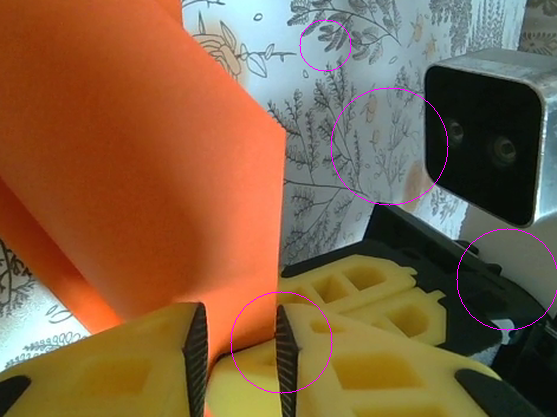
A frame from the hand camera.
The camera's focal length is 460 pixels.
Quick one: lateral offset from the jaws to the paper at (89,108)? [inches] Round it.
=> 1 to the left
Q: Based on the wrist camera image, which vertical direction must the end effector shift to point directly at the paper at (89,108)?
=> up
